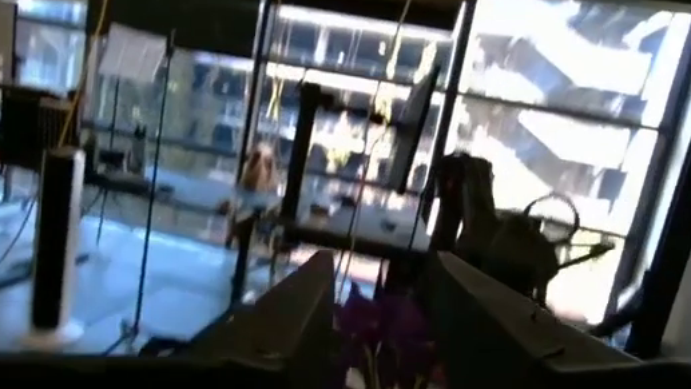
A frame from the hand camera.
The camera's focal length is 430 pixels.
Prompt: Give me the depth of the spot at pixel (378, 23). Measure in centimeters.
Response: 285.3 centimeters

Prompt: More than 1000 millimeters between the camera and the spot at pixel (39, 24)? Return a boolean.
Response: true

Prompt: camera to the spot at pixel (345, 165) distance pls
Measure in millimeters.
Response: 2400 millimeters

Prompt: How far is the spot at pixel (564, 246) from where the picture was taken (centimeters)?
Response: 41.3 centimeters

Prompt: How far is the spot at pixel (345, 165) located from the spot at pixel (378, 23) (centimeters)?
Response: 109.0 centimeters

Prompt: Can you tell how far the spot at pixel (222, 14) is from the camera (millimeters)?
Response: 2851 millimeters

